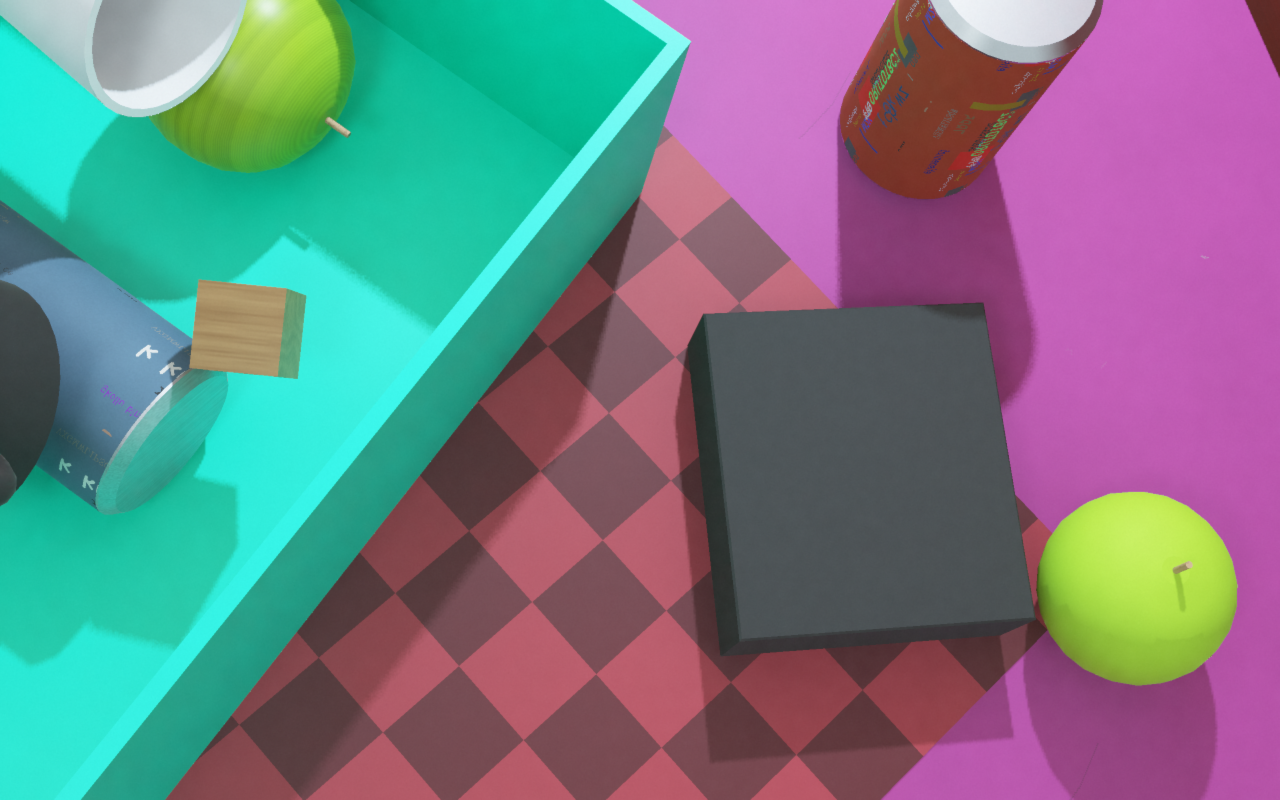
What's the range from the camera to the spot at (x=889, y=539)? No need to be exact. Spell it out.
Five hundred seventy-one millimetres.

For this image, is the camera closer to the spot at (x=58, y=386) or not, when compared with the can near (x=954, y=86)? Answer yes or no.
Yes.

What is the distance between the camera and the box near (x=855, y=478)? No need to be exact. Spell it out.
Five hundred seventy-seven millimetres.

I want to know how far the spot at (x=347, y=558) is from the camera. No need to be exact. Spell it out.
Five hundred sixty-seven millimetres.

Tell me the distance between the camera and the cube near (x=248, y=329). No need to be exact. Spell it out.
Five hundred thirteen millimetres.

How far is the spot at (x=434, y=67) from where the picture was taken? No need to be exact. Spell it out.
Six hundred forty-one millimetres.

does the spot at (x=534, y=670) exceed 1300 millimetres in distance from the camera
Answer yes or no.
No.

